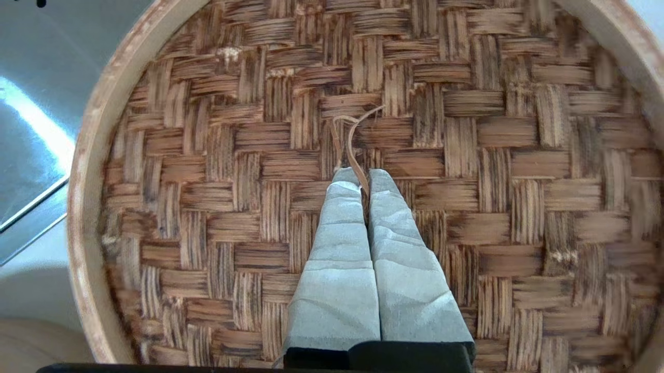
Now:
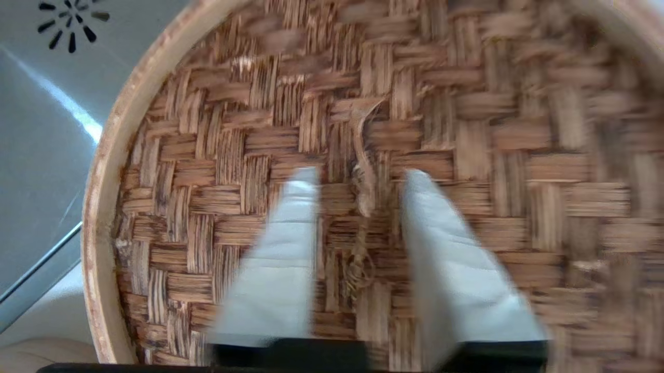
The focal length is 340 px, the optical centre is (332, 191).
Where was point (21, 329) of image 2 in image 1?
out of view
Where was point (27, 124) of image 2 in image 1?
out of view
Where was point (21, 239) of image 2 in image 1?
out of view
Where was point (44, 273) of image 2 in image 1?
out of view
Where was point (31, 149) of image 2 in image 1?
out of view
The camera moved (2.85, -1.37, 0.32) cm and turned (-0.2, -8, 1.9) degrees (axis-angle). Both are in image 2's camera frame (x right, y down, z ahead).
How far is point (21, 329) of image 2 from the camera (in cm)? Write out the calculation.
In image 1: out of view, so can't triangulate
Depth by eye ~ 26.9 cm
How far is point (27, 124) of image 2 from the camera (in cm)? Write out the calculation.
In image 1: out of view, so can't triangulate
Depth by eye ~ 29.9 cm
